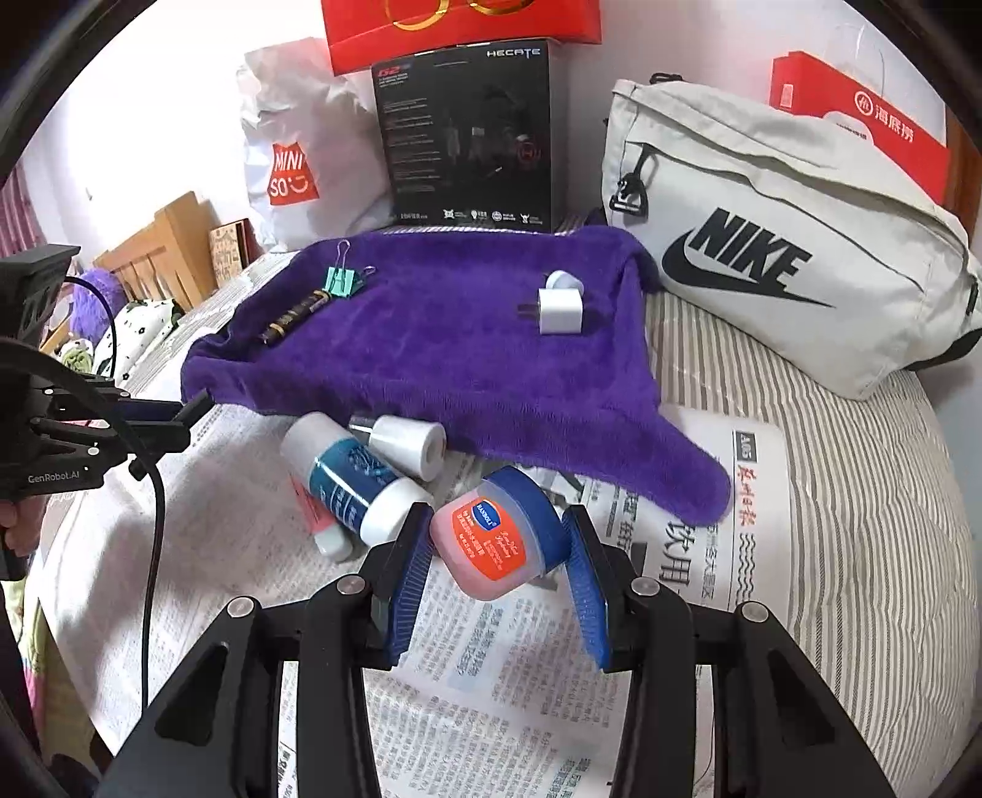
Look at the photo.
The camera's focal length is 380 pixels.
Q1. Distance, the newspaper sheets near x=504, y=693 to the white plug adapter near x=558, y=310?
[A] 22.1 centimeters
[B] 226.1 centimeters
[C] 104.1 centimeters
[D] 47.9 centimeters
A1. A

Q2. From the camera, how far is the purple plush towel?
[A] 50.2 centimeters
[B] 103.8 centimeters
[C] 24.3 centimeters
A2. C

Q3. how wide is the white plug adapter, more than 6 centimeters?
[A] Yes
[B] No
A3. B

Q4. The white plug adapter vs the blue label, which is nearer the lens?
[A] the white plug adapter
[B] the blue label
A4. B

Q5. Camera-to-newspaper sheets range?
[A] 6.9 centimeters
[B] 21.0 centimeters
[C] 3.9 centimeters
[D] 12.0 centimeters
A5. D

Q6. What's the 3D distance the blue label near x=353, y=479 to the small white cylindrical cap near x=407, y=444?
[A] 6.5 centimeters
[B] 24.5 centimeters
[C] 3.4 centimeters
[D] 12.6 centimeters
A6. C

